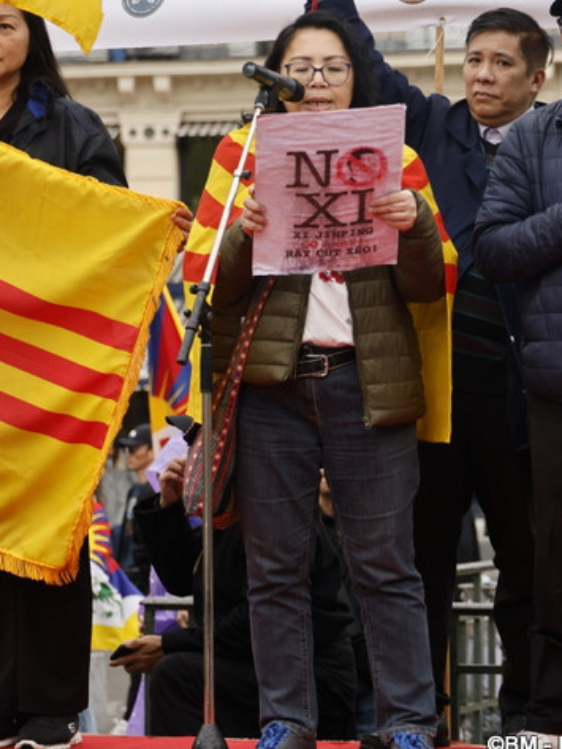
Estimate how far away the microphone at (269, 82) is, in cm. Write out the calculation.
Edge pixels: (241, 70), (303, 96)
Physical span across the view: about 17.2 cm
Span in pixels = sqrt((303 - 241)^2 + (96 - 70)^2) = 67 px
Focal length: about 2140 px
Depth = focal length * physical span / span in pixels = 2140 * 17.2 / 67 = 549.4 cm
